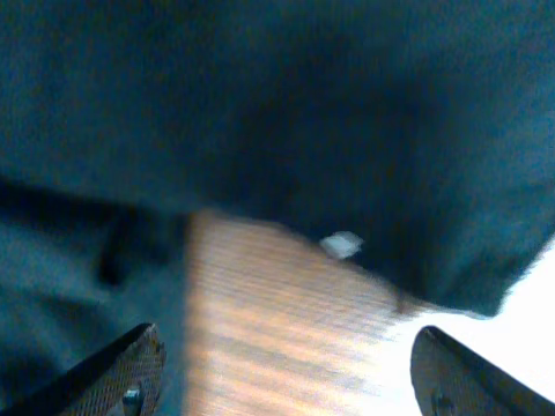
**Question:** Does the gap between the lens and the surface at <97, 399> exceed 100 mm? Reply YES or NO.
**Answer:** NO

**Question:** Does the gap between the lens and the surface at <232, 118> exceed 200 mm? Reply YES or NO.
**Answer:** NO

**Question:** Does the gap between the lens and the surface at <124, 209> exceed 80 mm? Reply YES or NO.
**Answer:** YES

**Question:** Does the gap between the lens and the surface at <457, 374> exceed 160 mm? Reply YES or NO.
**Answer:** NO

